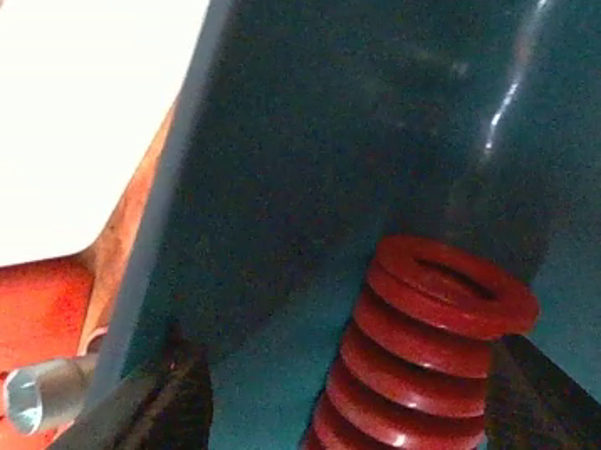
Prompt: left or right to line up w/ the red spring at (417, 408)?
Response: right

